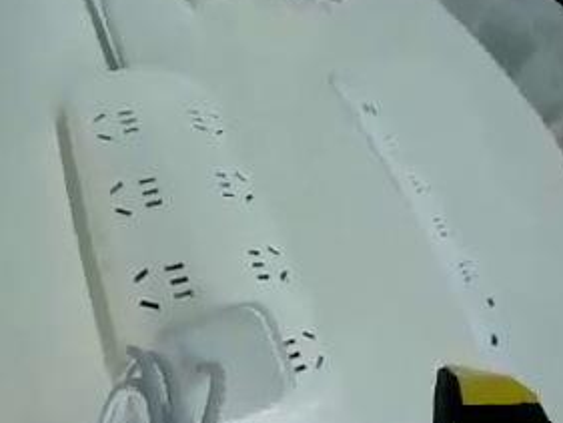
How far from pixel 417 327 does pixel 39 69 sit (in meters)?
0.304

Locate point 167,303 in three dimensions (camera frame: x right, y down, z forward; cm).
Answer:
(-4.6, 3.8, 16.5)

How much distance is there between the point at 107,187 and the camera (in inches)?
7.39

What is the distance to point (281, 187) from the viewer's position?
0.274 meters

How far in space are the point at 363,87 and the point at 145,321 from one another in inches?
12.90

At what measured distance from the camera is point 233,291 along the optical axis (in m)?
0.180

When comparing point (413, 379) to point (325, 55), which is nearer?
point (413, 379)

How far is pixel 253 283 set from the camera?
0.617ft

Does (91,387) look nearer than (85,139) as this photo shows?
Yes

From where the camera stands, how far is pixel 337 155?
32.1 centimetres

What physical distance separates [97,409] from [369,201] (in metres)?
0.229

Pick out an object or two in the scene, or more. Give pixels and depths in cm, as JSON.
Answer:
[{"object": "power strip", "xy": [181, 237], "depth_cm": 18.3}]

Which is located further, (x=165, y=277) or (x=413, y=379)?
(x=413, y=379)

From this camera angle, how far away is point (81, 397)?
153 millimetres

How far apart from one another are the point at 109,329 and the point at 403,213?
23.3 centimetres

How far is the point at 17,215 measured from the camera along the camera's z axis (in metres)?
0.179

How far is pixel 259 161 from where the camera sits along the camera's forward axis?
27.8 cm

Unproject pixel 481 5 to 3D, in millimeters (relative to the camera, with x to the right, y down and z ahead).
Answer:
(606, -565, 1015)
